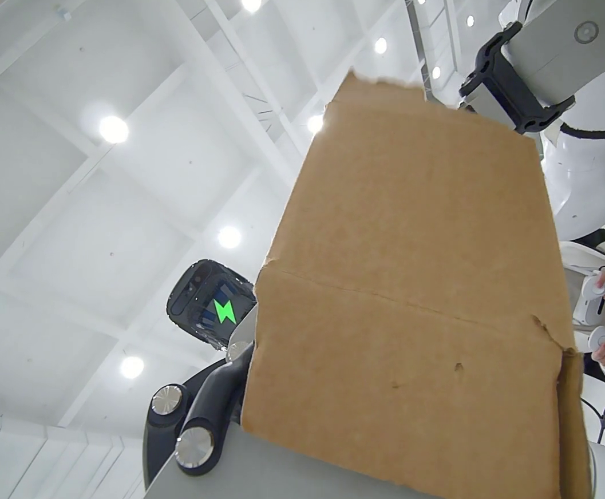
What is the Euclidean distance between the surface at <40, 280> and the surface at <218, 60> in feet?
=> 10.2 ft
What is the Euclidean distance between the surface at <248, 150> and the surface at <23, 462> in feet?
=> 15.8 ft
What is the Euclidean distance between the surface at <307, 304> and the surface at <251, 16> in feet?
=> 13.8 ft
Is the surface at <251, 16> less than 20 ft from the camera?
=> Yep
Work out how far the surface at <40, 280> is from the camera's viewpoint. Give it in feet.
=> 9.5 ft
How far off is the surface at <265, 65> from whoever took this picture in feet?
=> 11.3 ft
